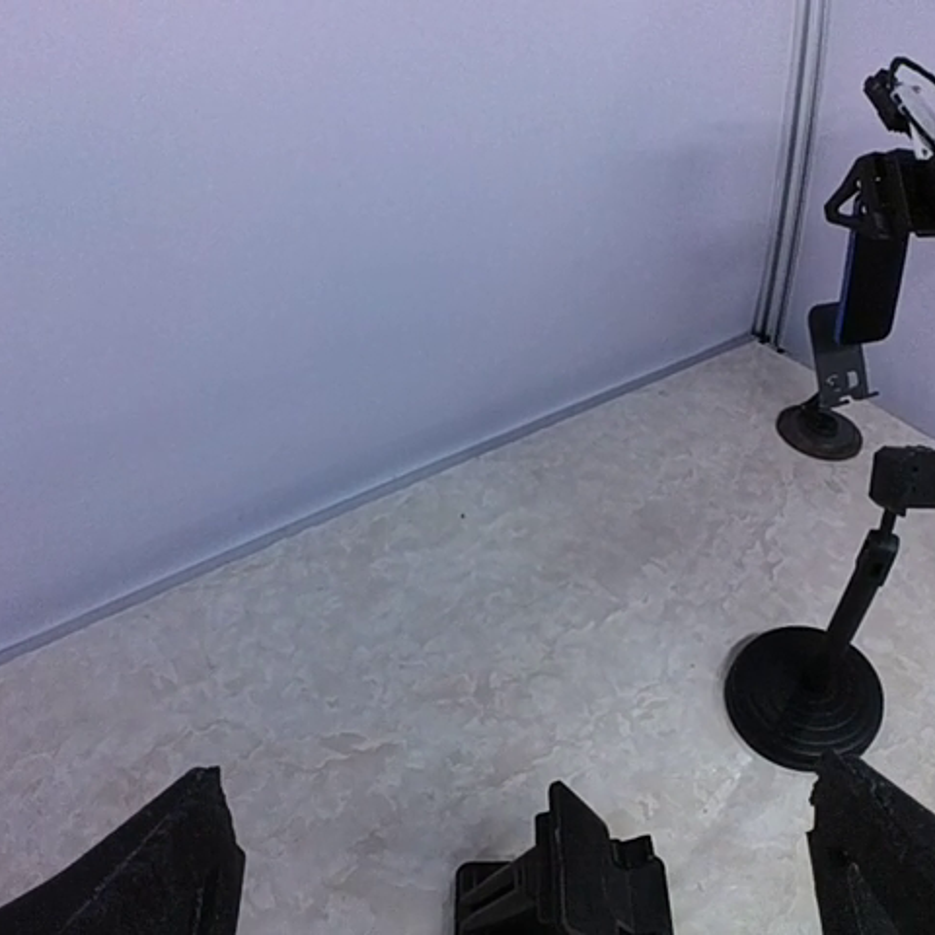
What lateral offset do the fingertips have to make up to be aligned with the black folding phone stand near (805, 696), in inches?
7.4 in to the right, more or less.
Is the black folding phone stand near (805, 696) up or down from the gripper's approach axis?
For pointing at the black folding phone stand near (805, 696), the required vertical shift in the tool frame is down.
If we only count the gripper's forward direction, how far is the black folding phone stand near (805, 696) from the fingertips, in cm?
The black folding phone stand near (805, 696) is 23.5 cm ahead.
